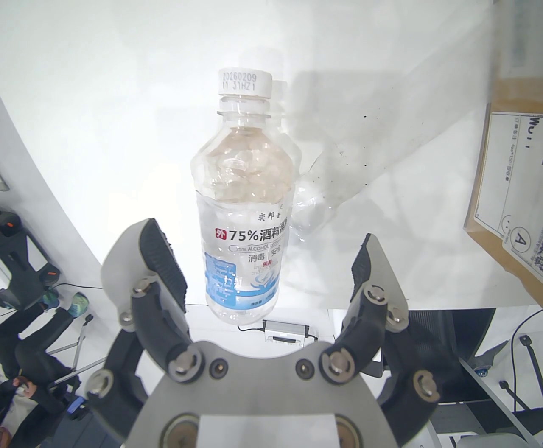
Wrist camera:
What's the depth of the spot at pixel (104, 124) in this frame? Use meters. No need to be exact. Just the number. 0.16
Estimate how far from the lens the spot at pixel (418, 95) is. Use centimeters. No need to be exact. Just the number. 12
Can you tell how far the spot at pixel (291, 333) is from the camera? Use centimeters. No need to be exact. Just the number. 115
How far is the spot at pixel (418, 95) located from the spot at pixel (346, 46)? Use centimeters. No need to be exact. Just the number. 5
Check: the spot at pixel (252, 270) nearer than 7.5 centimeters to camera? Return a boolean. false
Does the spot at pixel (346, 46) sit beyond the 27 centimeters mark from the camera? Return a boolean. false
